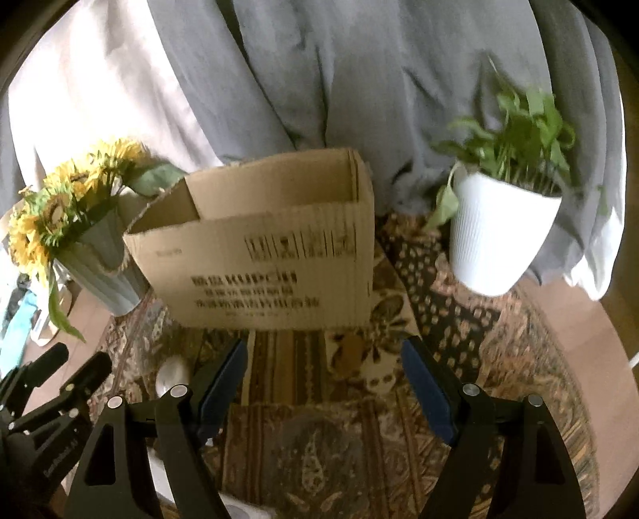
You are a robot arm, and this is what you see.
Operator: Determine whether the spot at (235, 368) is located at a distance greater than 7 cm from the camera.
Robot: Yes.
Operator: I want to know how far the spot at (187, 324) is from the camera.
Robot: About 27.0 cm.
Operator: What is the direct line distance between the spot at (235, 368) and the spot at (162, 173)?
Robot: About 33.1 cm.
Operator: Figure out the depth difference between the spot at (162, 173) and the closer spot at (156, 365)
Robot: About 4.2 cm.
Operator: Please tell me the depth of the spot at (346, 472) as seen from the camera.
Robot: About 15.3 cm.
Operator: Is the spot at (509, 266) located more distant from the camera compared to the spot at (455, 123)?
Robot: Yes.
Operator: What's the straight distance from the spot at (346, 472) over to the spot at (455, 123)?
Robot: About 31.1 cm.
